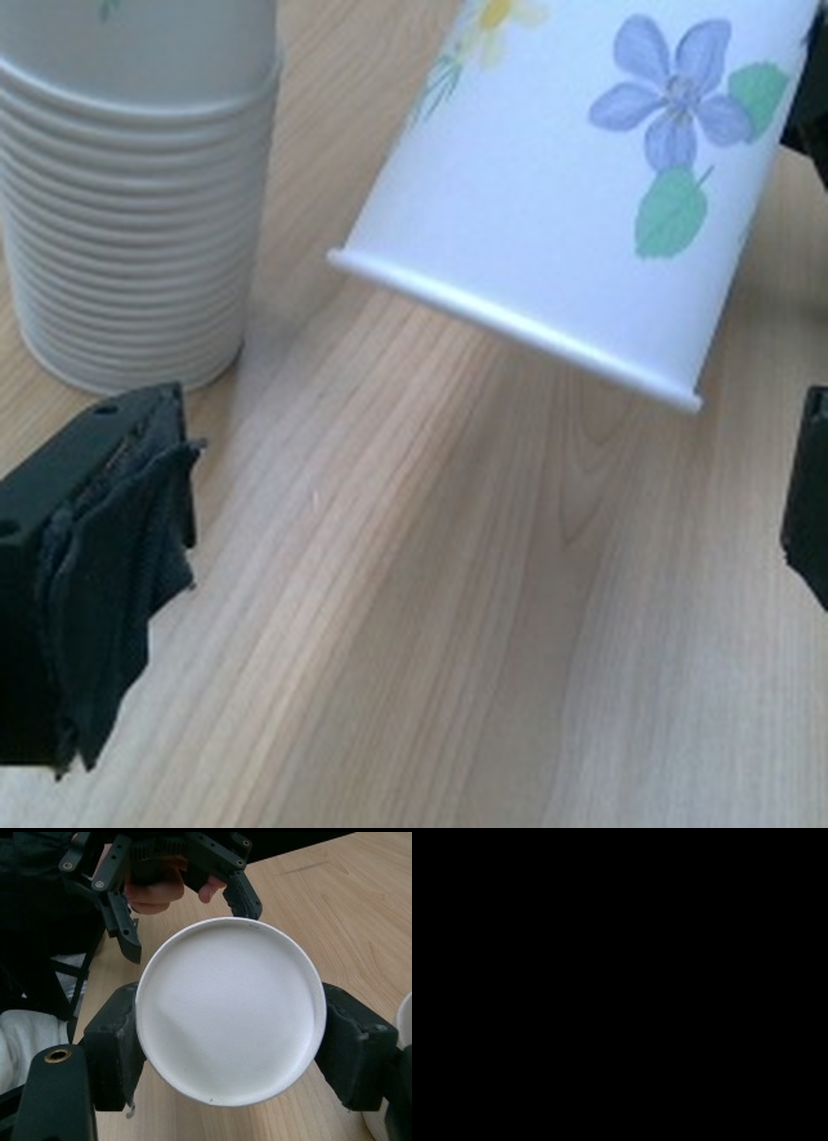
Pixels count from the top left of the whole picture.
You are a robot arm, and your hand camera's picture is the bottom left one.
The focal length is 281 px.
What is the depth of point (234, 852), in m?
0.209
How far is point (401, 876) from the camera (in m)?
0.379
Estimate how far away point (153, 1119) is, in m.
0.233
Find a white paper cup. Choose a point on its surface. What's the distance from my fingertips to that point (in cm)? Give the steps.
Where the fingertips would meet: at (226, 1002), depth ≈ 11.2 cm
White paper cup: at (231, 1007), depth ≈ 8.3 cm
Ahead = object depth - fingertip depth = 8.3 - 11.2 = -2.9 cm
Right of the fingertips ≈ -0.1 cm
Down from the fingertips ≈ 0.0 cm
Distance = sqrt(ahead^2 + right^2 + down^2) = sqrt((-2.9)^2 + (-0.1)^2 + 0.0^2) = 2.9 cm
